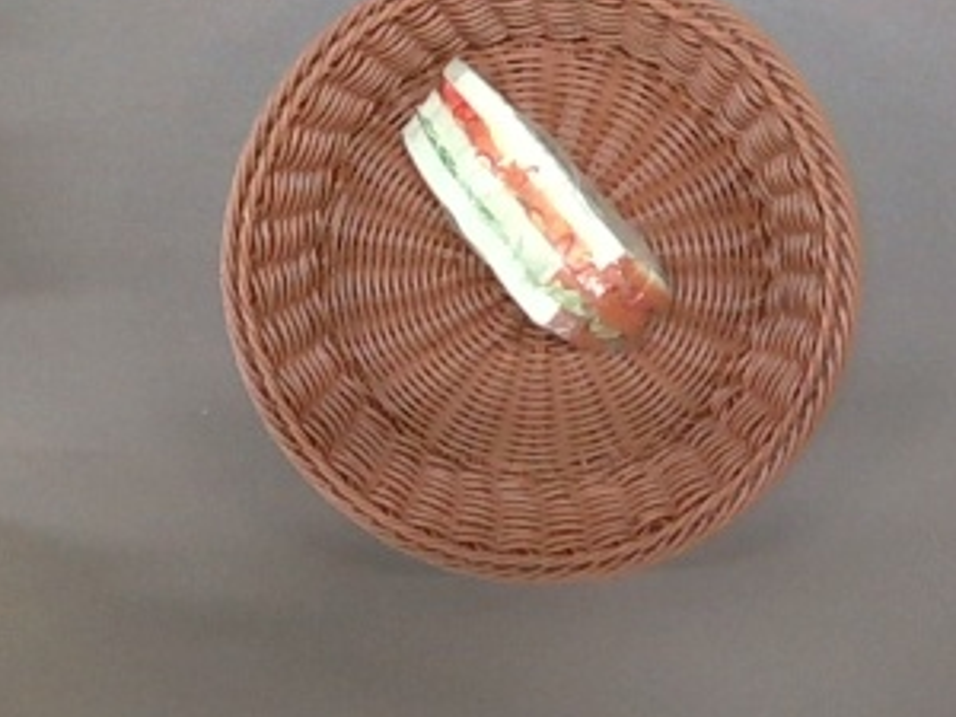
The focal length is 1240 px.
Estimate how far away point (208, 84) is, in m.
0.611
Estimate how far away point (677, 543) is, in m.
0.593
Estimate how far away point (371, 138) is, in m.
0.601
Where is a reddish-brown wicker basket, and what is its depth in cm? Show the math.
Position in the image: (498, 447)
Edge pixels: (319, 40), (765, 486)
Size in pixels = √((765 − 319)² + (486 − 40)²) = 631 px
Actual size ≈ 29.0 cm
Depth = focal length × actual size ÷ size in pixels = 1240 × 29.0 ÷ 631 = 57.0 cm
